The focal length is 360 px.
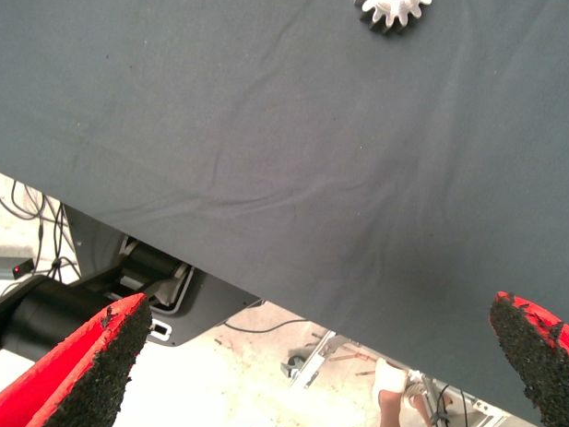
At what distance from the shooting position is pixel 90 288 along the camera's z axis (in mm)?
686

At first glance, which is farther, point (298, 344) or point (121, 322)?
point (298, 344)

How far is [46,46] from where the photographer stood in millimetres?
284

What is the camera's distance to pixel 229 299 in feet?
3.114

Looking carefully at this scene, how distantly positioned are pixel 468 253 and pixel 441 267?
2.6 cm

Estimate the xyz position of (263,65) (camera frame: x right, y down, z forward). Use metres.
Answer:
(-0.017, -0.117, 0.278)

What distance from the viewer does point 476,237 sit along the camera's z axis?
0.303 metres

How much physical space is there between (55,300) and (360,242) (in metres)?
0.493

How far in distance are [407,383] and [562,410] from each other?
1293 millimetres

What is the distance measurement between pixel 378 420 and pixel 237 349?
1.969 feet

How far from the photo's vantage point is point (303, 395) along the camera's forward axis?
1.314m

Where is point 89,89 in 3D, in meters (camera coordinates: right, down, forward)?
(-0.159, -0.101, 0.291)

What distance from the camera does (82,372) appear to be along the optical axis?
0.229 feet

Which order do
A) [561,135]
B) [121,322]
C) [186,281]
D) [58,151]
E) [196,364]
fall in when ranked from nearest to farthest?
[121,322], [561,135], [58,151], [186,281], [196,364]

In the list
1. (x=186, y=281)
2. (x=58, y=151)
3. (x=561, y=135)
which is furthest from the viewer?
(x=186, y=281)

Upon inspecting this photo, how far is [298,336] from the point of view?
125.4 centimetres

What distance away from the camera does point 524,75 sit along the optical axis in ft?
0.864

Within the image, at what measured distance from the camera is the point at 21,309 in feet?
1.710

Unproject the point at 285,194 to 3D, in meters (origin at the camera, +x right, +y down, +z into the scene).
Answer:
(0.001, -0.017, 0.304)

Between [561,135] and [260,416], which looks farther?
[260,416]

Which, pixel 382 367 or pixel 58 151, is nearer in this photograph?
pixel 58 151

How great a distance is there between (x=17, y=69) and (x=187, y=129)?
5.74 inches

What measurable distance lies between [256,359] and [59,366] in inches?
52.09
